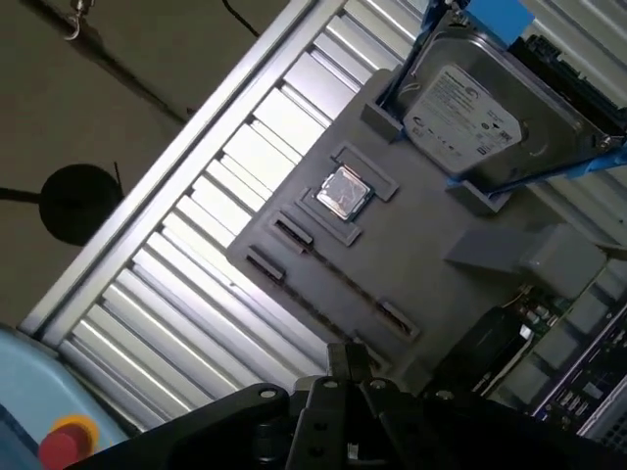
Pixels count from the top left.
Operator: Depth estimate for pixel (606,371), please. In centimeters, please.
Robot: 29.0 cm
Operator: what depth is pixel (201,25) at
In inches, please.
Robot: 45.5 in
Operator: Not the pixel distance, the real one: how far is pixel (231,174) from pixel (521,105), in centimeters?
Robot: 22.0 cm
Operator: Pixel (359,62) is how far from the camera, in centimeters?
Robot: 32.6 cm
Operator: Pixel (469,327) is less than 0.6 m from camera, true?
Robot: yes
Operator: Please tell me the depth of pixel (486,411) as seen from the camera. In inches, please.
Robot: 4.2 in
